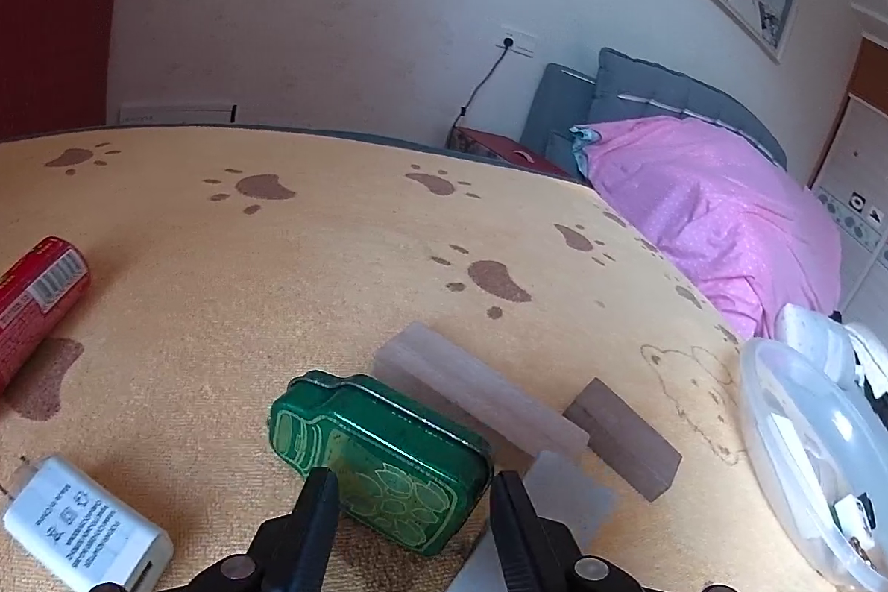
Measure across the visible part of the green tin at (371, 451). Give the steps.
True span ~ 6.4 cm
Endpoints: (277, 398), (473, 510)
Span in pixels = sqrt((473 - 277)**2 + (510 - 398)**2) = 226 px
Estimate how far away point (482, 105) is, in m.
1.544
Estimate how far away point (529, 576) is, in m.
0.080
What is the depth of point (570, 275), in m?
0.317
